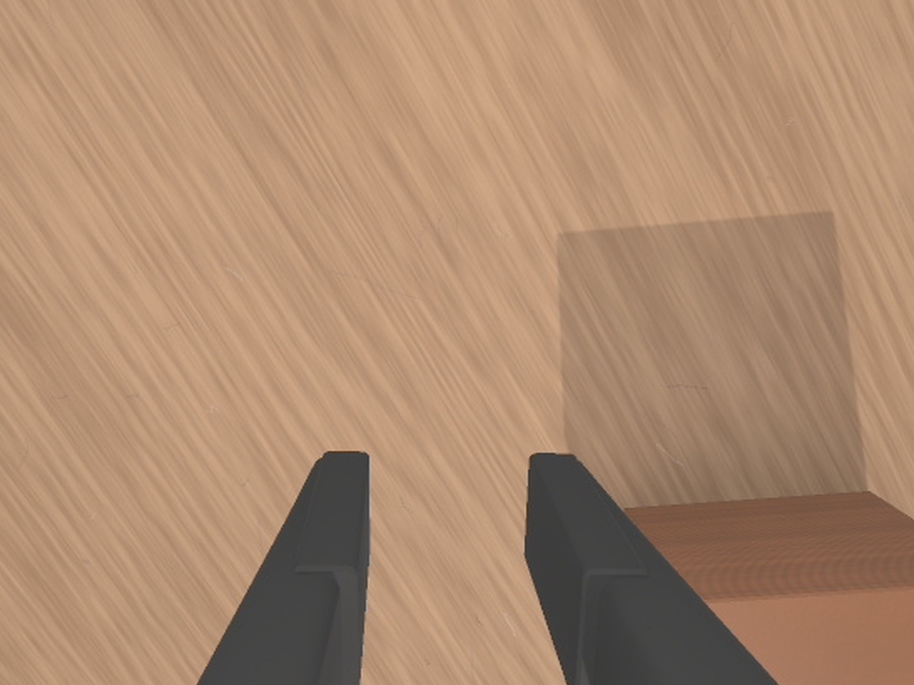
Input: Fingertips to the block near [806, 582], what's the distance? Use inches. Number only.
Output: 3.9
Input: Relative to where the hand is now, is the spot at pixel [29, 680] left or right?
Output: left
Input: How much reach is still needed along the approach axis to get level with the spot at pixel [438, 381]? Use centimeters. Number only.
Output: 6.4
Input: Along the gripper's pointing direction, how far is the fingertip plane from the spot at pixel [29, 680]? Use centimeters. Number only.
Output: 6.2
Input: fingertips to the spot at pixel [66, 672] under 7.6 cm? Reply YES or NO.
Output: NO
